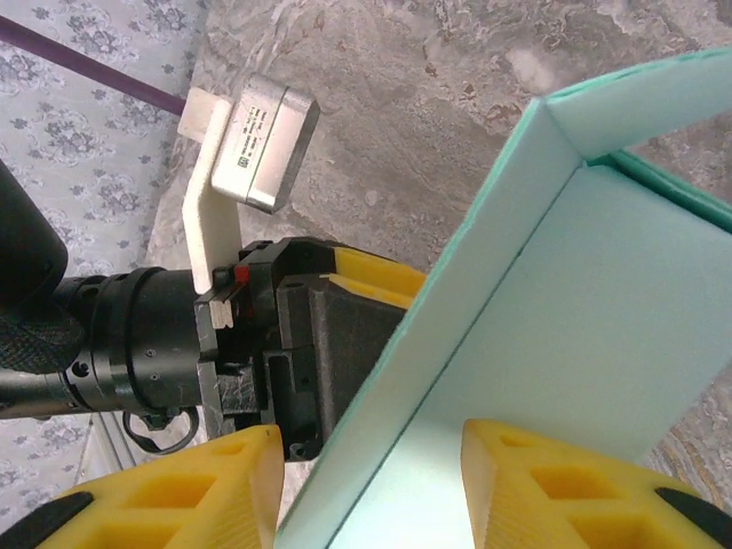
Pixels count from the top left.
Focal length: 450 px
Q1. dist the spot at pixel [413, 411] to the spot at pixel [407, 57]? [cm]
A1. 24.5 centimetres

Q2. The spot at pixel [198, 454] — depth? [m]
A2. 0.077 metres

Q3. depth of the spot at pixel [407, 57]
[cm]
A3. 27.6 centimetres

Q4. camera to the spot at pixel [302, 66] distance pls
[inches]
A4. 14.1 inches

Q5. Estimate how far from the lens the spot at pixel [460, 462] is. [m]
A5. 0.097 metres

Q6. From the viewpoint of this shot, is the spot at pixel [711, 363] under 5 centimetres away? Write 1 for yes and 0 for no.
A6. 0

